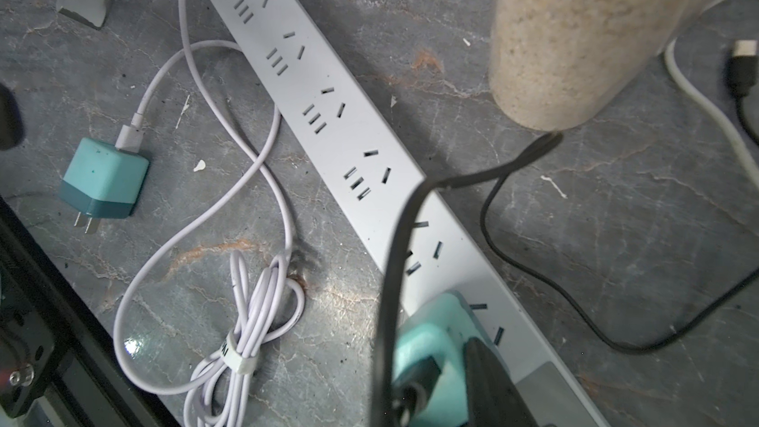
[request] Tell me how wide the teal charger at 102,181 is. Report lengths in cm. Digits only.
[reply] 4.9
